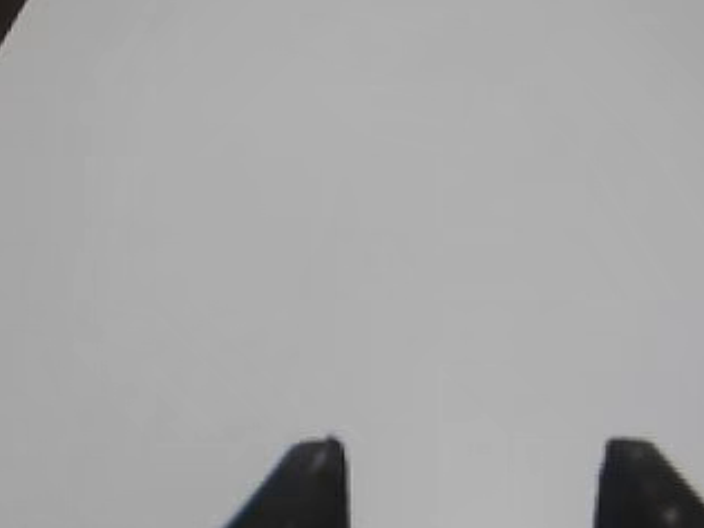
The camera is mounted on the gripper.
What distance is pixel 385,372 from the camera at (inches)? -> 14.6 in
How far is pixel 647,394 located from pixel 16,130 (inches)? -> 10.8 in
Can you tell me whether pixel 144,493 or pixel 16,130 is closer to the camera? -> pixel 144,493
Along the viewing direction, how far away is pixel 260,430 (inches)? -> 14.3 in
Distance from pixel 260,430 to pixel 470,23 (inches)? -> 8.3 in
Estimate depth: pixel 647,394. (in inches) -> 13.9 in
